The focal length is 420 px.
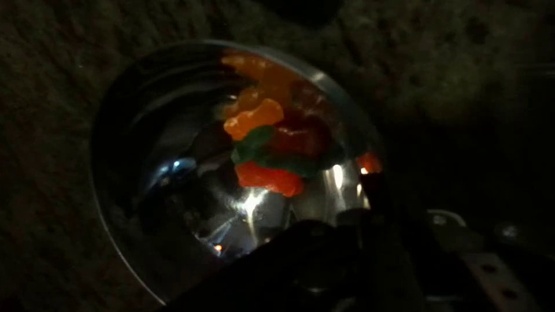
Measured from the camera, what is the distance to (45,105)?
0.355 m

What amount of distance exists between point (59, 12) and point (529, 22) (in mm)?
292

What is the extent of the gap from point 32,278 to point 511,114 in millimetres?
525

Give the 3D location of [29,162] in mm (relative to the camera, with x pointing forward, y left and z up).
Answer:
(400, 224, -6)

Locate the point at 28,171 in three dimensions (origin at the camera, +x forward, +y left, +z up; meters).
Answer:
(0.408, 0.230, -0.015)

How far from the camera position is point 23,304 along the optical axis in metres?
0.545

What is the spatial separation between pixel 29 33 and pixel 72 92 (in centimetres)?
4.9

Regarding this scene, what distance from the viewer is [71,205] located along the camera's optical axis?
40.8 centimetres

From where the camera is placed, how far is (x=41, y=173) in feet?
1.316

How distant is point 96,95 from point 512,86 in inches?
11.08

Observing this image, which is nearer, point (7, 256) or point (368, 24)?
point (368, 24)

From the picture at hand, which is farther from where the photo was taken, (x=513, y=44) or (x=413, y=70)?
(x=413, y=70)

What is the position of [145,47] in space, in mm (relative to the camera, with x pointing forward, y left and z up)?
(288, 87, 72)

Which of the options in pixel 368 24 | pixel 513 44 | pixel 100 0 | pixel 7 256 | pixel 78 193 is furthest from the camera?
pixel 7 256

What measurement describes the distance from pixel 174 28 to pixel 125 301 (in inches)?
12.36

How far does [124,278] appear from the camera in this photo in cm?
43.7

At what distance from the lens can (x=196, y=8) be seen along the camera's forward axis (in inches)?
10.23

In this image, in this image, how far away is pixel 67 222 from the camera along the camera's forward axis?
0.424 meters

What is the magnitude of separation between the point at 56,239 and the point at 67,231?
0.082ft

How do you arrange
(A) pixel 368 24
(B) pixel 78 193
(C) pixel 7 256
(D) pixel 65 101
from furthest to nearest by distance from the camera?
(C) pixel 7 256, (B) pixel 78 193, (D) pixel 65 101, (A) pixel 368 24

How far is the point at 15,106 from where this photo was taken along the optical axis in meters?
0.370

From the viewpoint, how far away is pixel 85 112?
34.1 centimetres

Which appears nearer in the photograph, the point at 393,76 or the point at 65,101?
the point at 393,76
